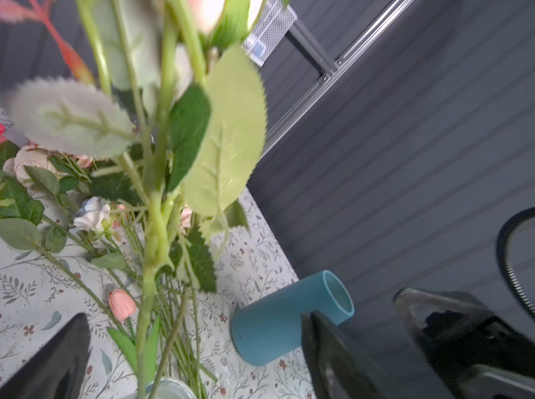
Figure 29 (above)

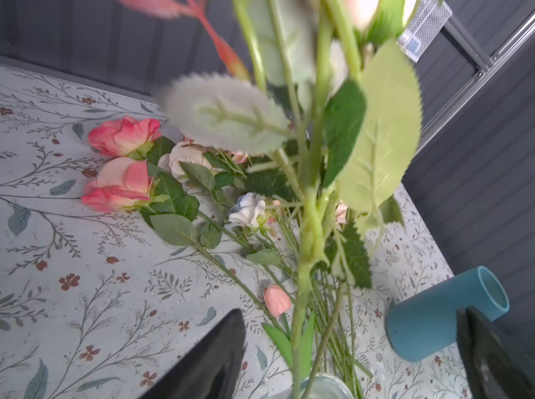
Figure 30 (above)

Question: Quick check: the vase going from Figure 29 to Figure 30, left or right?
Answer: Right.

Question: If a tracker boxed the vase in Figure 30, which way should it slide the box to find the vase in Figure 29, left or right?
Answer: Left.

